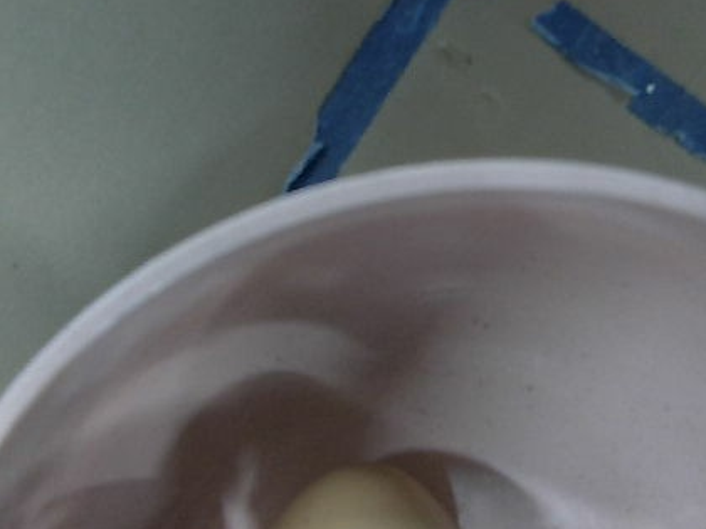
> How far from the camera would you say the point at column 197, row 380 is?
155 mm
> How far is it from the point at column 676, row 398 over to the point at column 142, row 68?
124 mm
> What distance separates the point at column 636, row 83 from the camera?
154 mm
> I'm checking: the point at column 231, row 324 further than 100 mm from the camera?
Yep
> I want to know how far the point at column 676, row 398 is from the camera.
152 mm
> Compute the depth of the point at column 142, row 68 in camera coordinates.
154 mm
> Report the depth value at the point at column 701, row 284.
150 mm
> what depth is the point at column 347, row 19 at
153 mm
